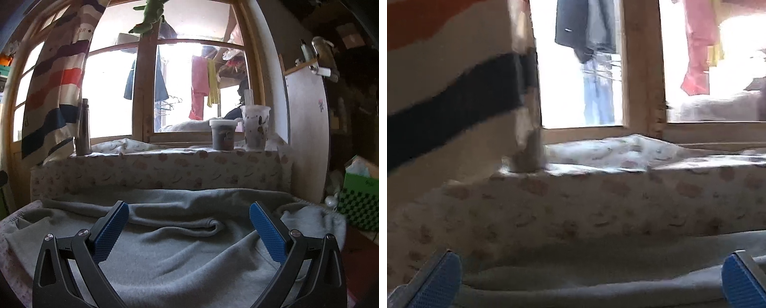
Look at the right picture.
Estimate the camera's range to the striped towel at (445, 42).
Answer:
Close to 31.1cm.
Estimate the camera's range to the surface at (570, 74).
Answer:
Close to 99.6cm.
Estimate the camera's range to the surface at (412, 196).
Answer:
Close to 31.5cm.
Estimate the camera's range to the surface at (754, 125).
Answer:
Close to 62.4cm.
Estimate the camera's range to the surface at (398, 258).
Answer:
Close to 47.0cm.
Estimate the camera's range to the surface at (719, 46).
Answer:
Close to 106.1cm.
